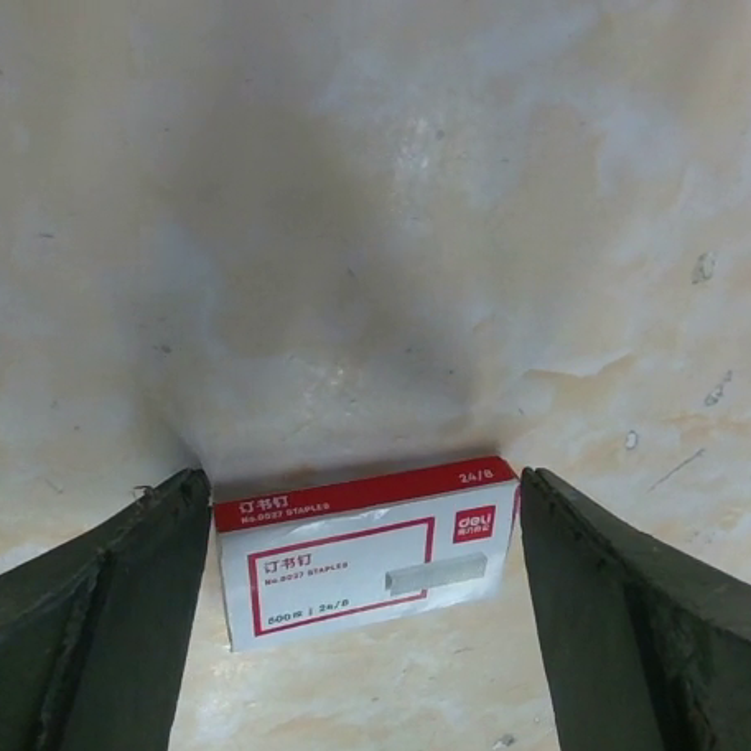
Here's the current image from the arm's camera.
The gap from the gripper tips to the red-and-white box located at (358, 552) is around 0.02 meters.
